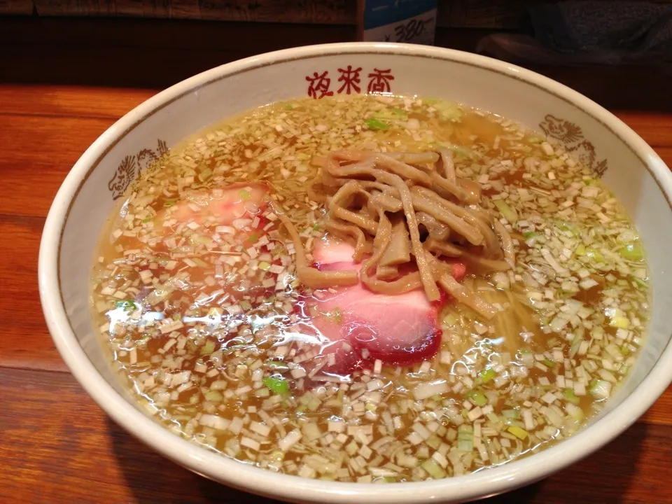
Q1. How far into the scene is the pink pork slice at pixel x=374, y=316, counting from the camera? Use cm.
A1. 23.6 cm

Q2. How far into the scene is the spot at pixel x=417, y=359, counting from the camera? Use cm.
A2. 22.9 cm

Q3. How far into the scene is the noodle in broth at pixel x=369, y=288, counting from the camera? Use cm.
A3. 24.1 cm

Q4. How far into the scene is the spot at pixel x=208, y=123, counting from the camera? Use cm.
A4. 30.8 cm

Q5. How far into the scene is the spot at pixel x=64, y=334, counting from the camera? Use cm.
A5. 20.6 cm

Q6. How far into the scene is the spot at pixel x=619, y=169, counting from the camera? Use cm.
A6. 27.3 cm

